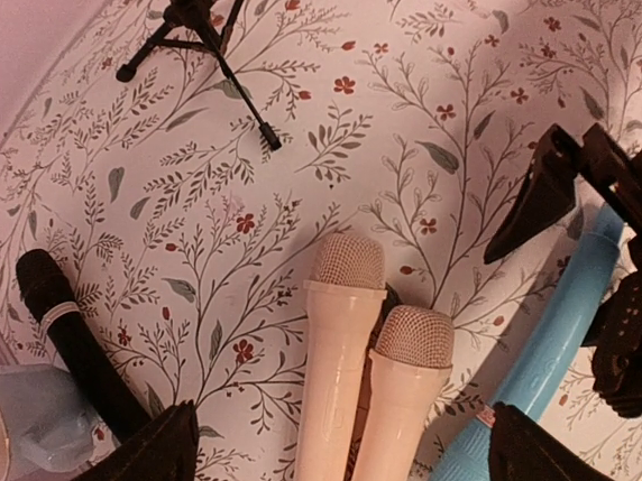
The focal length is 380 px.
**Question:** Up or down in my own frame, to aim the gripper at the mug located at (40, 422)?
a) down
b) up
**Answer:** a

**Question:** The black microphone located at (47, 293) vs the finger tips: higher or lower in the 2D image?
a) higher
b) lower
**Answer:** a

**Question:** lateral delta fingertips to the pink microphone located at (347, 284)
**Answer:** right by 0.3 centimeters

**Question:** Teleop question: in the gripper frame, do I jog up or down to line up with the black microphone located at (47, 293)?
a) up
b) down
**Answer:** b

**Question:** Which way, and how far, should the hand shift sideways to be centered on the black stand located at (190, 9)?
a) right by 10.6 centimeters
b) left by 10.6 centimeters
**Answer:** b

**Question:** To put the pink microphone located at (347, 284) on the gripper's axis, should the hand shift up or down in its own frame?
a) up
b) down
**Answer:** b

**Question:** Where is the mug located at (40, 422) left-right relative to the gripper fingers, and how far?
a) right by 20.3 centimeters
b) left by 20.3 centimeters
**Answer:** b

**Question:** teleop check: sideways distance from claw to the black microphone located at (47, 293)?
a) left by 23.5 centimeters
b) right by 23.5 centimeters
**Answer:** a

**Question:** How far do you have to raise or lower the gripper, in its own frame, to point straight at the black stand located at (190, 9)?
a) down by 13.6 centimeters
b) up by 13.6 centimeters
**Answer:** b

